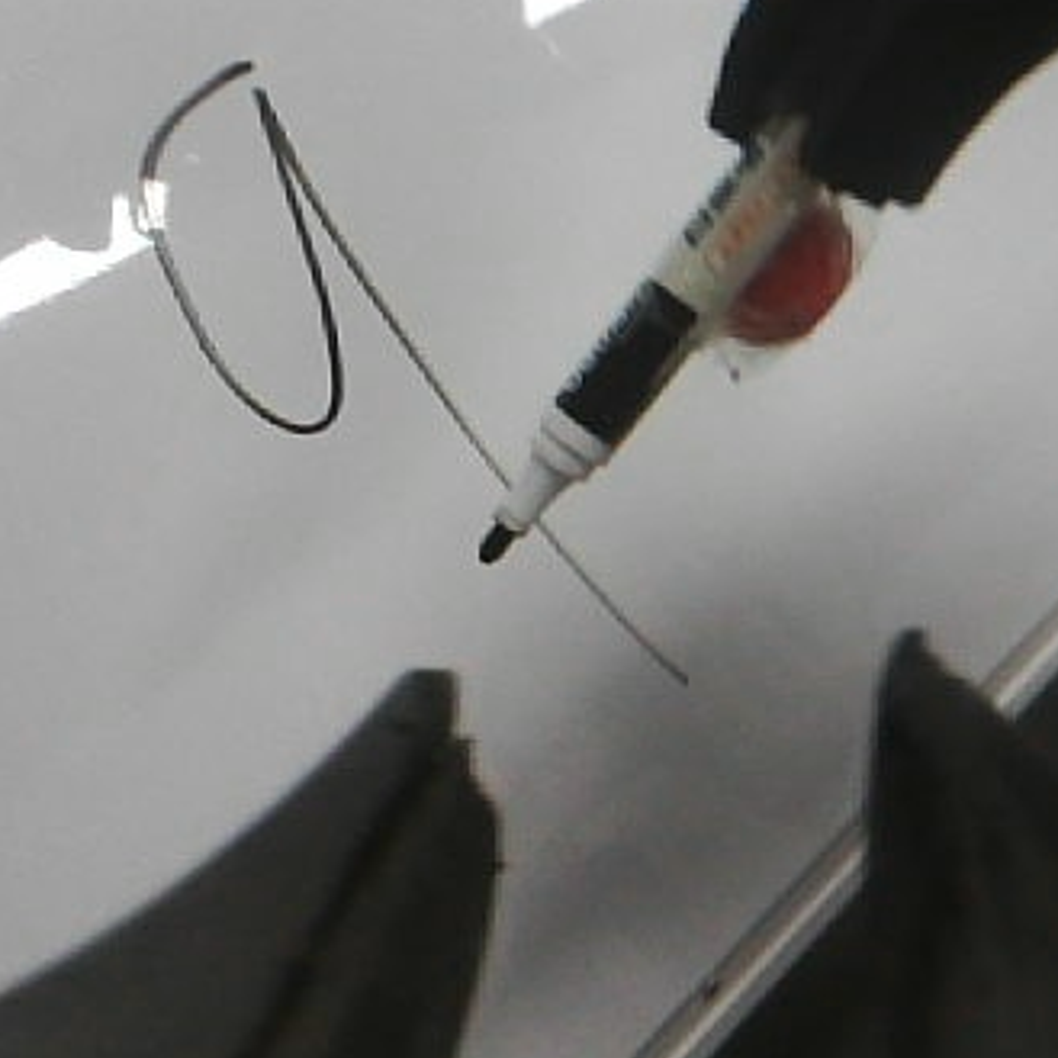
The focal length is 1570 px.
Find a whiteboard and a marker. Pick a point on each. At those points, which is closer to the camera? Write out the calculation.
Whiteboard: pixel (20, 619), depth ≈ 37.0 cm
Marker: pixel (763, 194), depth ≈ 26.6 cm
Comparison: 26.6 < 37.0
Closer: marker
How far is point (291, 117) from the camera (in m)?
0.41
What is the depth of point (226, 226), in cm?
40.4
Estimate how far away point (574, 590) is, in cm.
44.1
